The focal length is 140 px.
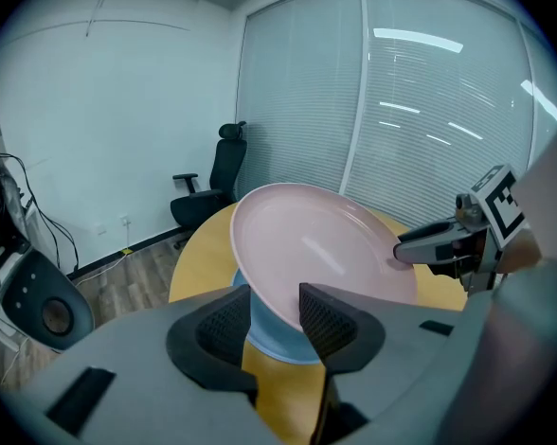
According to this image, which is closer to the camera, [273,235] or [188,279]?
[273,235]

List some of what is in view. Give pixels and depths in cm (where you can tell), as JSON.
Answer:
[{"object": "pink plate", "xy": [321, 251], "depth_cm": 16.9}, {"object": "blue plate", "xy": [278, 337]}]

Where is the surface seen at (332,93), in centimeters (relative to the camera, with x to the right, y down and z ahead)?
(35.5, -82.5, 68.7)

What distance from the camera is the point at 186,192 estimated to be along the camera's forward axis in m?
1.37

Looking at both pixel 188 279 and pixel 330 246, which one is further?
pixel 188 279

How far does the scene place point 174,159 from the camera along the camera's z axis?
1131mm

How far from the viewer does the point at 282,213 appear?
184 mm

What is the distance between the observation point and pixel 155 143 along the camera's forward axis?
36.66 inches

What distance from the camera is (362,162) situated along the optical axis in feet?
2.48

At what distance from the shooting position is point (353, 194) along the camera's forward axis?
0.86m

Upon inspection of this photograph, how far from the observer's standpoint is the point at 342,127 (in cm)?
75.0

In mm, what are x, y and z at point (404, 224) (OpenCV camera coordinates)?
(752, 22, 703)

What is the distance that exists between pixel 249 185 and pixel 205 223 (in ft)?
3.52

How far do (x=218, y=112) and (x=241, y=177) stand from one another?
2.469 ft

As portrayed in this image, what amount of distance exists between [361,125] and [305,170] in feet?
1.60

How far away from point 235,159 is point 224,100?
2.476 ft

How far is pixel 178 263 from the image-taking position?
298 mm

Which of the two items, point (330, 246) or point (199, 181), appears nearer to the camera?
point (330, 246)
